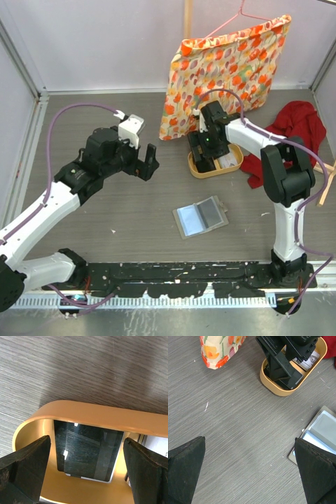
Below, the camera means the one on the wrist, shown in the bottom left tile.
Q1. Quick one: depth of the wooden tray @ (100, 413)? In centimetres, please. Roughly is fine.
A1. 12

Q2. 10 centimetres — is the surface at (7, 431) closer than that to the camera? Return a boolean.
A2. False

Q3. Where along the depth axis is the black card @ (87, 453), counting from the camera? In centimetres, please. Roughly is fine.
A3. 16

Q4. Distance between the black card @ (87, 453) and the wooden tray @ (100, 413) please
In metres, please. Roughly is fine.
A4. 0.06

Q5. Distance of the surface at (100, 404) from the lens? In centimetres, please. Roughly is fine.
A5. 14

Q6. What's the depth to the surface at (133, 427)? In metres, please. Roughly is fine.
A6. 0.10

